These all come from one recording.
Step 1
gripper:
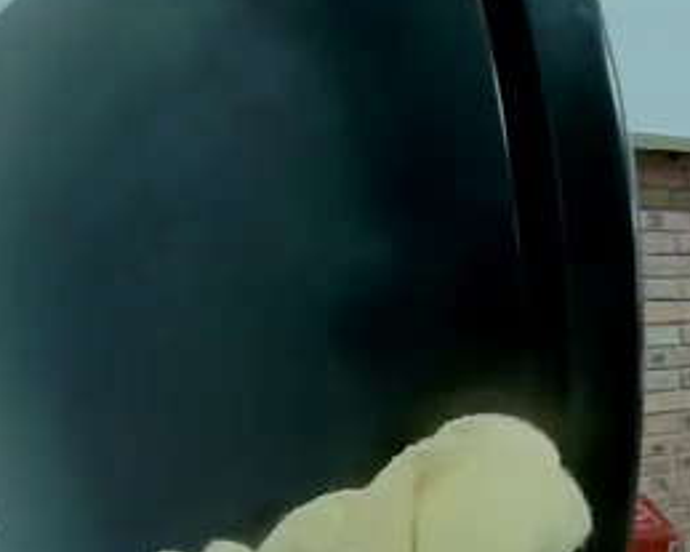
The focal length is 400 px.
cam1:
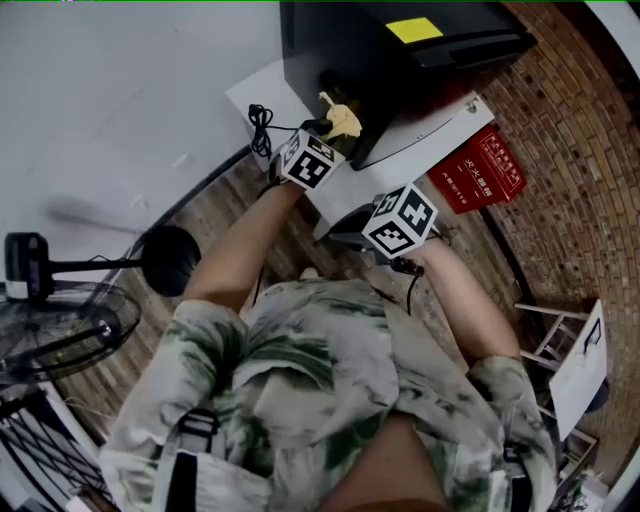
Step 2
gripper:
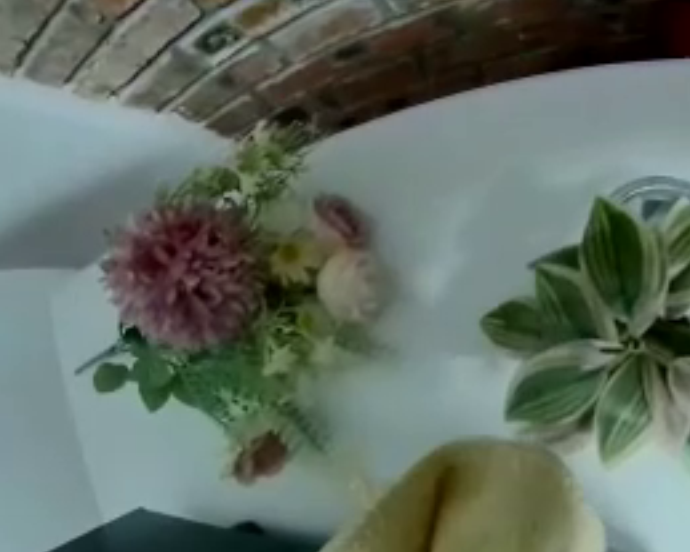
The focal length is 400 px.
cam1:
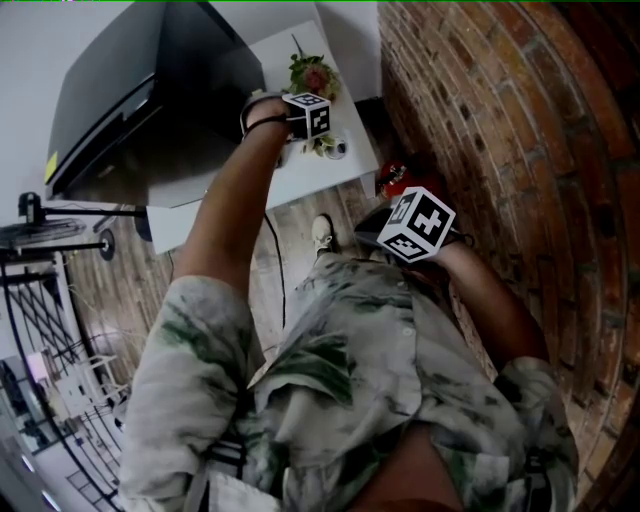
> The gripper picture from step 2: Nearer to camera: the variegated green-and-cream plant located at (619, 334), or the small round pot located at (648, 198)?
variegated green-and-cream plant
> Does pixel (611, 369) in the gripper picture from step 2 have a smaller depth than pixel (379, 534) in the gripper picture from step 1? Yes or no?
No.
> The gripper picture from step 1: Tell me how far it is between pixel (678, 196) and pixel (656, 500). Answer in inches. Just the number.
34.1
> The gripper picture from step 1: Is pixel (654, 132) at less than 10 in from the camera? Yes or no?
No.
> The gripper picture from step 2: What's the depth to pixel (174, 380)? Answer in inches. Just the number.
9.8
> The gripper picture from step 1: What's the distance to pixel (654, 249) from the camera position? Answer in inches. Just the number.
36.0
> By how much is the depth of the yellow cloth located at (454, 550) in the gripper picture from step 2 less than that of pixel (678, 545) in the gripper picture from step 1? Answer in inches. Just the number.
27.6
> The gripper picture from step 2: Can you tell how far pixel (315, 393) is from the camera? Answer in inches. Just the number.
9.1
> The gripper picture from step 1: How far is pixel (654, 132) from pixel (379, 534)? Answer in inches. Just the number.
44.0
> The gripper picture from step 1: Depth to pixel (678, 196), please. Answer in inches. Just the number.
36.2
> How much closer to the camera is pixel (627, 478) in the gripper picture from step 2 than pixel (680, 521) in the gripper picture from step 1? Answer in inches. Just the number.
25.3
